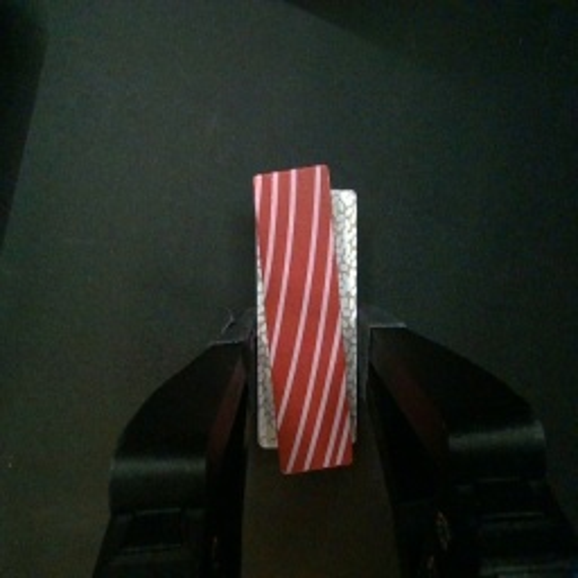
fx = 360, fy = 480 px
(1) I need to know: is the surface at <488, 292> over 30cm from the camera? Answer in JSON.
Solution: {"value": false}
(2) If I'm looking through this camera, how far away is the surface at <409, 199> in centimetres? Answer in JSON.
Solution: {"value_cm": 14.1}
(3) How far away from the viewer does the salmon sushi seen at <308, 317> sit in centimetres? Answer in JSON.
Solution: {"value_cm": 11.3}
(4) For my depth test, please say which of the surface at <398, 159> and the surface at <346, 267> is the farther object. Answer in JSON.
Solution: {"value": "surface at <398, 159>"}
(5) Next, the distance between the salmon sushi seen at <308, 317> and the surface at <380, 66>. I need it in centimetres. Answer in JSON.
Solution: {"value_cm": 8.3}
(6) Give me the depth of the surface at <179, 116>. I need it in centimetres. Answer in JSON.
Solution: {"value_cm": 13.7}
